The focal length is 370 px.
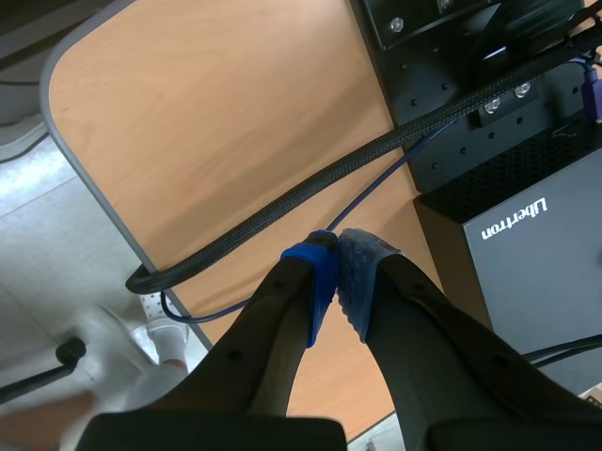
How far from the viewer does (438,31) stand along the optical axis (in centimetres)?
28.9

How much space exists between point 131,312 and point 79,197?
14.32 inches

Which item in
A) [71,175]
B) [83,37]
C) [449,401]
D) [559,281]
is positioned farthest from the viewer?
[71,175]

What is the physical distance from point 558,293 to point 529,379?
1.025 ft

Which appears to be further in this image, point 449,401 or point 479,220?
point 479,220

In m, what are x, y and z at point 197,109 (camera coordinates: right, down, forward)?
(-0.082, -0.094, 0.281)

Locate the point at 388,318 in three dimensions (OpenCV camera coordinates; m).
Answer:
(0.022, 0.023, 0.098)

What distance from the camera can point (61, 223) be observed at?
3.225 ft

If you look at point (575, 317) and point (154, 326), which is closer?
point (575, 317)

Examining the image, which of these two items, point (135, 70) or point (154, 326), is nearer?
point (135, 70)

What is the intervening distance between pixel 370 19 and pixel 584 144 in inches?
7.80

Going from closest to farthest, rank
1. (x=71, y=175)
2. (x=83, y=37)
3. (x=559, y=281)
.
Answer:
(x=83, y=37) < (x=559, y=281) < (x=71, y=175)

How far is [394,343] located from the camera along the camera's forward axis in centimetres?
9.5

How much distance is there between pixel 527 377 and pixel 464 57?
1.007 feet

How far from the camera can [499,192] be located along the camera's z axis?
0.290m

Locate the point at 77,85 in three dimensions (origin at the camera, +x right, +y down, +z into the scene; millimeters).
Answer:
(-161, -104, 260)

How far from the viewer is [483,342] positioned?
0.072m

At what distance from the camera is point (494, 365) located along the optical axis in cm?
6.6

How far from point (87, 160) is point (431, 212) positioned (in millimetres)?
278

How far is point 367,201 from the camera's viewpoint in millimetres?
337

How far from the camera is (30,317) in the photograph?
1.042 meters

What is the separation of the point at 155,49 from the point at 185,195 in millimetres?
108

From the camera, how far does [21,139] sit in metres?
0.901
